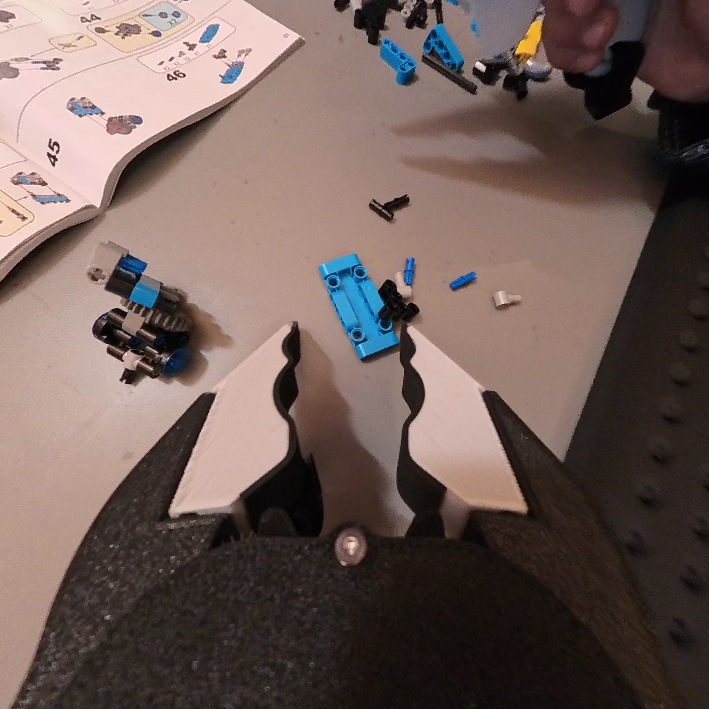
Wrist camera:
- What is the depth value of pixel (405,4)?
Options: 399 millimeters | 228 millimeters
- 228 millimeters
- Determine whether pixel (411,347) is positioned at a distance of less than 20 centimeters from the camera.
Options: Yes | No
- Yes
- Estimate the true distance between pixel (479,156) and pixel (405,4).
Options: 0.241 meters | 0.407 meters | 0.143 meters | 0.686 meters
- 0.143 meters
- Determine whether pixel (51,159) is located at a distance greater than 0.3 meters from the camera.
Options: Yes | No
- No
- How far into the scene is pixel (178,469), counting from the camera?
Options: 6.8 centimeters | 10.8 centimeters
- 6.8 centimeters
